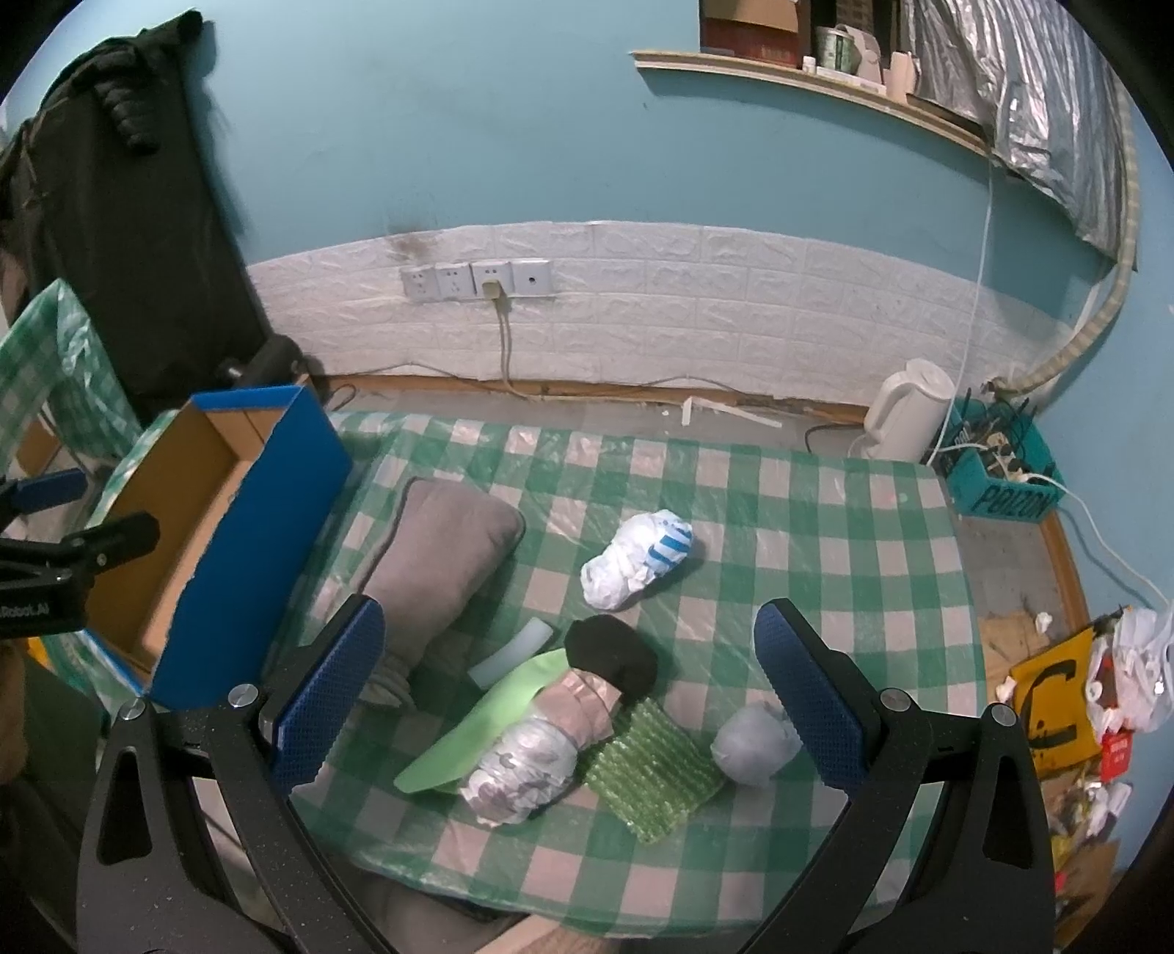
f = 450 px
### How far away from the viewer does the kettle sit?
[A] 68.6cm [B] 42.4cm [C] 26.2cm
[A]

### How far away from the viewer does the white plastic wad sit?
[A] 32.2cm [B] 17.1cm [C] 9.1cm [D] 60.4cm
[A]

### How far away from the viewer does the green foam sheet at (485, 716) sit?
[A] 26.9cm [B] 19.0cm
[A]

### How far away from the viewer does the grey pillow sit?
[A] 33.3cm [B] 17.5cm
[A]

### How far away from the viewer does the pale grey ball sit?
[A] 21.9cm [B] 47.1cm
[A]

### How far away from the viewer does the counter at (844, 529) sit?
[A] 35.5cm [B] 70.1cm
[A]

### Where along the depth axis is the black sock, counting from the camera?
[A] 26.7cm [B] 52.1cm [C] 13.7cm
[A]

